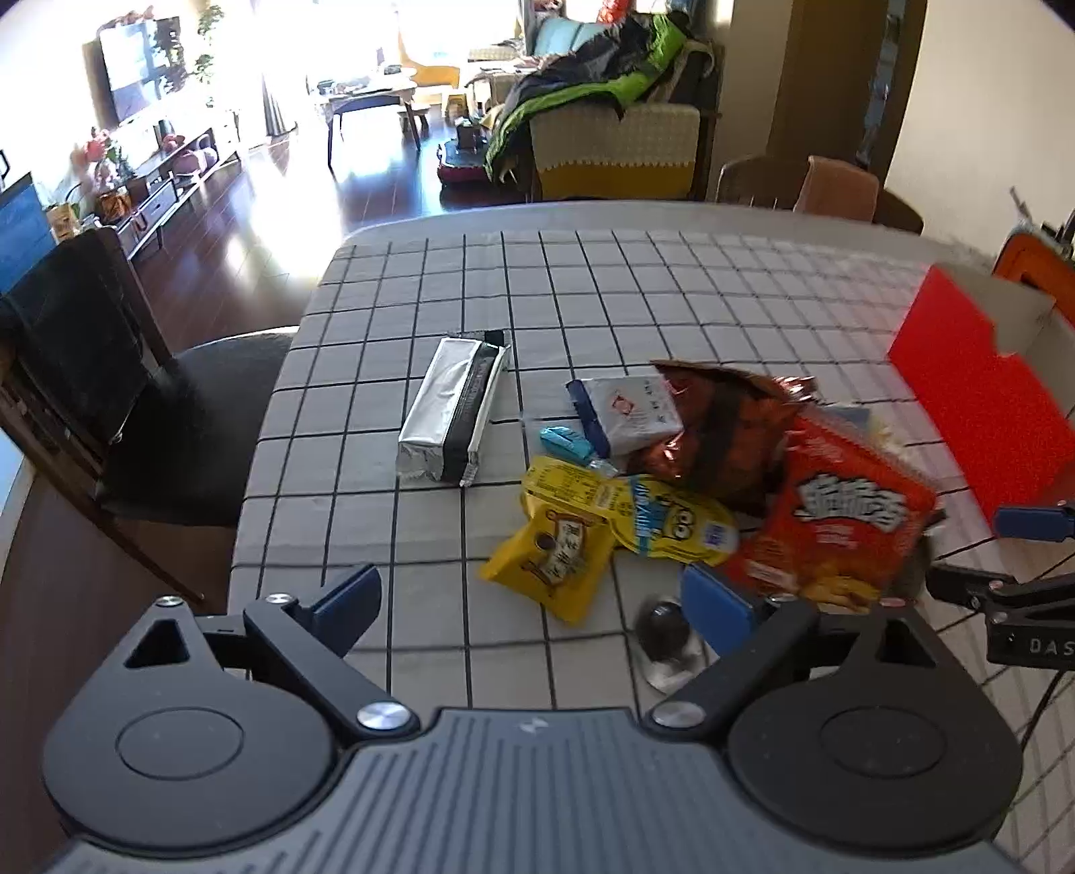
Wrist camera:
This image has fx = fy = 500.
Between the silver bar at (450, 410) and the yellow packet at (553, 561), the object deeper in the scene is the silver bar.
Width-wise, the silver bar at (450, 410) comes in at 5 centimetres.
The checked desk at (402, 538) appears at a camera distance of 27 centimetres.
